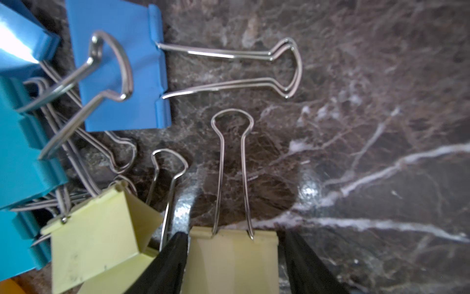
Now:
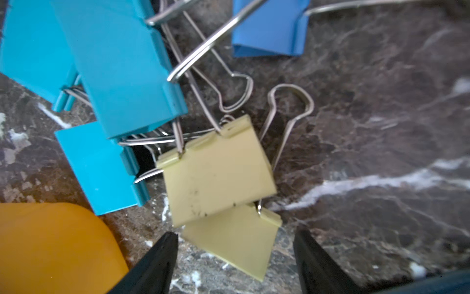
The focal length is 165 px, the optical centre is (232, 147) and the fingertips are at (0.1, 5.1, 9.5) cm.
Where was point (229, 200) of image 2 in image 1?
[101, 264]
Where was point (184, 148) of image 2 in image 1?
[68, 213]
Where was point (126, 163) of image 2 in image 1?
[20, 228]
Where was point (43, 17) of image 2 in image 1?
out of view
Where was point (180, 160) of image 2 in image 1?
[64, 225]
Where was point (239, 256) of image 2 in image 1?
out of view
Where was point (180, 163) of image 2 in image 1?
[65, 227]
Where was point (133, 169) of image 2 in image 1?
[31, 232]
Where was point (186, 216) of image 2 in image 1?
[65, 281]
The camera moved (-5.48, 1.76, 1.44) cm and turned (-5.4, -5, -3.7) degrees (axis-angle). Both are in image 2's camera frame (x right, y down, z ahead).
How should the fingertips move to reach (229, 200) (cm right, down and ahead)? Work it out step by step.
Same point in image 1: (101, 264)
Lens distortion: small
With the camera's turn undone = (101, 264) rotated by (5.4, 5, 3.7) degrees = (123, 229)
Parallax in x = 123 - 229 = -106 px
Pixels from centre = 123 - 232 = -109 px
Depth = (focal length * move right - pixels from centre * move ahead) / parallax = (165 * (-5.48) - (-109) * 1.44) / (-106) = (-904.2 - (-156.96)) / (-106) = -747.24 / (-106) = 7.0 cm
Right of the camera: about -0.1 cm
Down from the camera: about 2.1 cm
From the fingertips = (right, down, depth) - fingertips = (-0.1, 2.1, 7.0) - (0.1, 5.1, 9.5) = (-0.2, -3.0, -2.5) cm
Between the fingers? no
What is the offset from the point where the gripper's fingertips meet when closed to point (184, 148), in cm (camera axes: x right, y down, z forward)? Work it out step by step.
Same point in image 1: (68, 213)
Lens distortion: small
With the camera's turn undone = (68, 213) rotated by (5.4, 5, 3.7) degrees = (95, 182)
Parallax in x = 95 - 184 = -89 px
Pixels from centre = 95 - 232 = -137 px
Depth = (focal length * move right - pixels from centre * move ahead) / parallax = (165 * (-5.48) - (-137) * 1.44) / (-89) = (-904.2 - (-197.28)) / (-89) = -706.92 / (-89) = 7.9 cm
Right of the camera = (x - centre x) * depth / focal length = (184 - 232) * 7.9 / 165 = -2.3 cm
Down from the camera = (y - centre y) * depth / focal length = (148 - 147) * 7.9 / 165 = 0.0 cm
From the fingertips = (right, down, depth) - fingertips = (-2.3, 0.0, 7.9) - (0.1, 5.1, 9.5) = (-2.4, -5.1, -1.6) cm
Between the fingers? no
